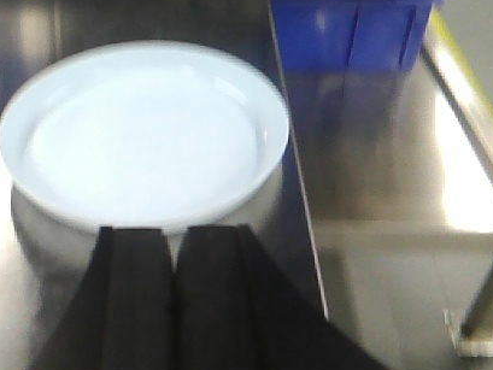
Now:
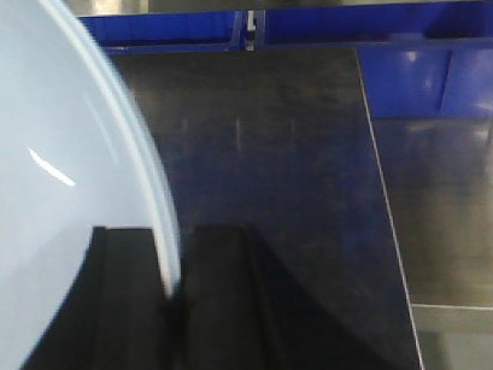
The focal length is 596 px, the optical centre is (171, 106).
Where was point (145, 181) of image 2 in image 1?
moved
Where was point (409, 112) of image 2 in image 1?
[321, 66]
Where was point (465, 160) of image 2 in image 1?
[370, 109]
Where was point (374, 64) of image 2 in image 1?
[289, 19]
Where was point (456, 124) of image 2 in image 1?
[363, 78]
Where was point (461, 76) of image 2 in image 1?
[367, 31]
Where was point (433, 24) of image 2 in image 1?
out of view
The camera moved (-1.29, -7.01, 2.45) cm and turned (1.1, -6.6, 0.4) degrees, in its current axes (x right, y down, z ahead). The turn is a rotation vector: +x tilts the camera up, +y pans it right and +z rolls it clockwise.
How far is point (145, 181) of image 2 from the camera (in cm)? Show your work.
In image 1: it moved, so can't triangulate
Depth by eye ≈ 10.6 cm
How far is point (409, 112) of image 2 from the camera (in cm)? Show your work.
In image 1: (321, 66)
Lens distortion: small
With the camera's turn undone = (321, 66) rotated by (-1.1, 6.6, -0.4) degrees = (396, 75)
Disparity in y = 75 - 112 = -37 px
Pixels from centre = 75 - 106 = -31 px
Depth = (focal length * move down - pixels from centre * move ahead) / disparity = (596 * (-7.01) - (-31) * 2.45) / (-37) = (-4177.96 - (-75.95)) / (-37) = -4102.01 / (-37) = 110.9 cm
